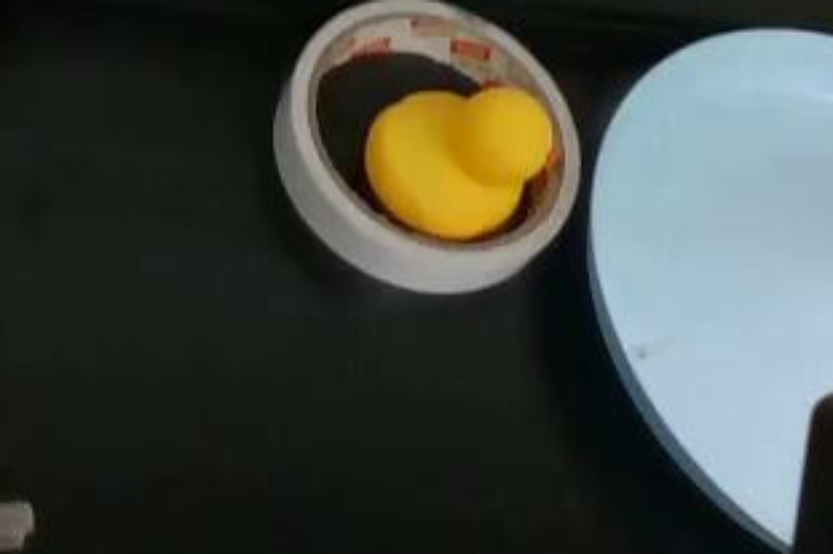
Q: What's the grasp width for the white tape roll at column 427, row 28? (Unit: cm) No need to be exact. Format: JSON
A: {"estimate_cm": 10}
